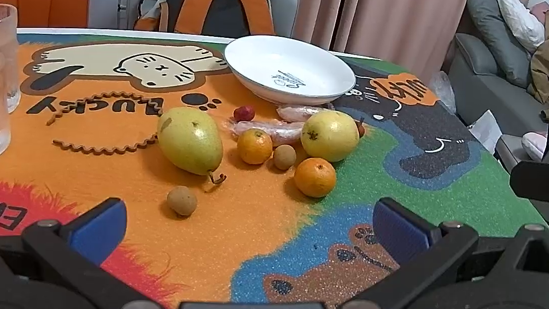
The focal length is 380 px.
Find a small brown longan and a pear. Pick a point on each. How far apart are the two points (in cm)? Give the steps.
Small brown longan: pixel (180, 199), depth: about 32.9 cm
Pear: pixel (189, 140), depth: about 35.7 cm
Difference in the image plane: about 5.2 cm
Depth difference = 35.7 - 32.9 = 2.8 cm
Straight-line distance = sqrt(difference in the image plane^2 + depth difference^2) = sqrt(5.2^2 + 2.8^2) = 5.9 cm
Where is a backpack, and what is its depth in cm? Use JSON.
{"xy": [223, 3], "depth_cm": 94.1}
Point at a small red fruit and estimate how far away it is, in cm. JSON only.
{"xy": [245, 113], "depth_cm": 47.1}
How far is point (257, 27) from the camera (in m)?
0.935
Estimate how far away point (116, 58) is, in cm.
57.6
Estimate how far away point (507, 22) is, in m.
1.862
